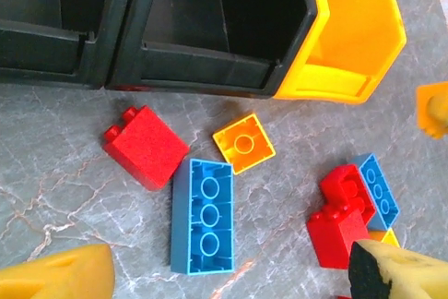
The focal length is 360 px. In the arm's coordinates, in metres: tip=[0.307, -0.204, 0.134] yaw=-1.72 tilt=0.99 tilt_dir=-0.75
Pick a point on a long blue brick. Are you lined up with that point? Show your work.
Long blue brick: at (204, 216)
Going straight down, the gripper lands at: (76, 252)
Offset right in the picture ≈ 0.068 m
Offset up in the picture ≈ 0.020 m
Picture right, in the arm's axes = (cos(yaw), sin(yaw)) = (cos(-1.72), sin(-1.72)) = (-0.149, -0.989)
Picture up, in the arm's axes = (-sin(yaw), cos(yaw)) = (0.989, -0.149)
Move = offset right × picture right + offset up × picture up = 0.068 × (-0.149, -0.989) + 0.020 × (0.989, -0.149) = (0.010, -0.070) m
New position = tip + move = (0.307, -0.204) + (0.010, -0.070) = (0.317, -0.274) m
Length of the move = √(0.010² + (-0.070)²) = 0.071 m
Lined up (within 0.02 m)? 0.071 ≥ 0.02, so no
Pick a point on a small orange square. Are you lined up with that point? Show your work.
Small orange square: at (244, 144)
Going straight down, the gripper lands at: (76, 252)
Offset right in the picture ≈ 0.098 m
Offset up in the picture ≈ 0.068 m
Picture right, in the arm's axes = (cos(yaw), sin(yaw)) = (cos(-1.72), sin(-1.72)) = (-0.149, -0.989)
Picture up, in the arm's axes = (-sin(yaw), cos(yaw)) = (0.989, -0.149)
Move = offset right × picture right + offset up × picture up = 0.098 × (-0.149, -0.989) + 0.068 × (0.989, -0.149) = (0.053, -0.107) m
New position = tip + move = (0.307, -0.204) + (0.053, -0.107) = (0.360, -0.311) m
Length of the move = √(0.053² + (-0.107)²) = 0.119 m
Lined up (within 0.02 m)? 0.119 ≥ 0.02, so no
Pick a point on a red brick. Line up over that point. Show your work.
Red brick: at (147, 145)
Going straight down, the gripper lands at: (76, 252)
Offset right in the picture ≈ 0.028 m
Offset up in the picture ≈ 0.058 m
Picture right, in the arm's axes = (cos(yaw), sin(yaw)) = (cos(-1.72), sin(-1.72)) = (-0.149, -0.989)
Picture up, in the arm's axes = (-sin(yaw), cos(yaw)) = (0.989, -0.149)
Move = offset right × picture right + offset up × picture up = 0.028 × (-0.149, -0.989) + 0.058 × (0.989, -0.149) = (0.053, -0.036) m
New position = tip + move = (0.307, -0.204) + (0.053, -0.036) = (0.360, -0.240) m
Length of the move = √(0.053² + (-0.036)²) = 0.064 m
Lined up before the move (within 0.02 m)? 0.064 ≥ 0.02, so no
